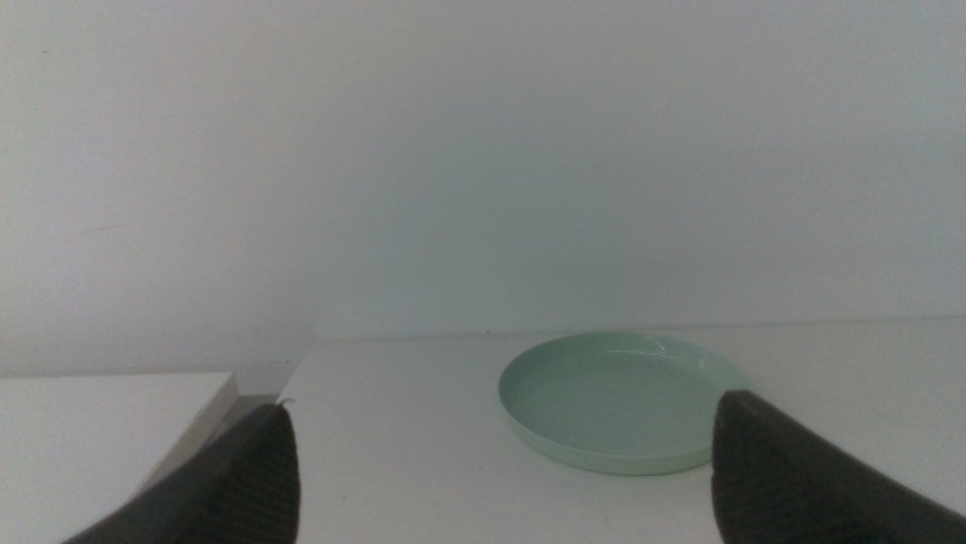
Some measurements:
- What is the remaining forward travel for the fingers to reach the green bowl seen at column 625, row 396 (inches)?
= 13.7
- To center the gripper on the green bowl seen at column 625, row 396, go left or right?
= right
